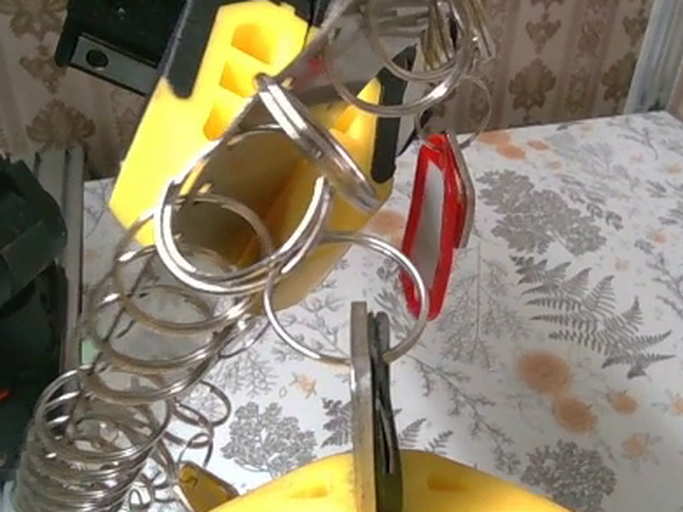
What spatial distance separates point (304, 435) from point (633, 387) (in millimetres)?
238

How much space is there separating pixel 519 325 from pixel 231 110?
1.451 ft

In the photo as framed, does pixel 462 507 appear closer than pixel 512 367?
Yes

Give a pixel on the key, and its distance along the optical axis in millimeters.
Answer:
[371,404], 69 millimeters

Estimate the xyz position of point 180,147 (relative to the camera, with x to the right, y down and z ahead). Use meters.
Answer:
(-0.029, -0.020, 0.125)

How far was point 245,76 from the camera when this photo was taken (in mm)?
138

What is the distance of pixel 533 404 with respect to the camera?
18.65 inches

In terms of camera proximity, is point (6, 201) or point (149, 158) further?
point (6, 201)

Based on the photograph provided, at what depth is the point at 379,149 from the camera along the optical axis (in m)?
0.149

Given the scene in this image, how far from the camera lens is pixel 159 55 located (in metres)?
0.180

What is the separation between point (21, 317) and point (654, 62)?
0.809 meters

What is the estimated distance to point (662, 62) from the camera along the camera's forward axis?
869 millimetres

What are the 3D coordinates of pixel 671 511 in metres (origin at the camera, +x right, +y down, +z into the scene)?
(0.201, 0.155, 0.410)

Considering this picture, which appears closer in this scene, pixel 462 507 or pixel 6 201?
pixel 462 507

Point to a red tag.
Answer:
(437, 215)

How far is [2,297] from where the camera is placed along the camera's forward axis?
1.337 feet

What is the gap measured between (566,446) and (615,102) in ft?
2.044

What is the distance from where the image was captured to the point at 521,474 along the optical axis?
0.429 meters

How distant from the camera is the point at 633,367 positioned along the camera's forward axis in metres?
0.501
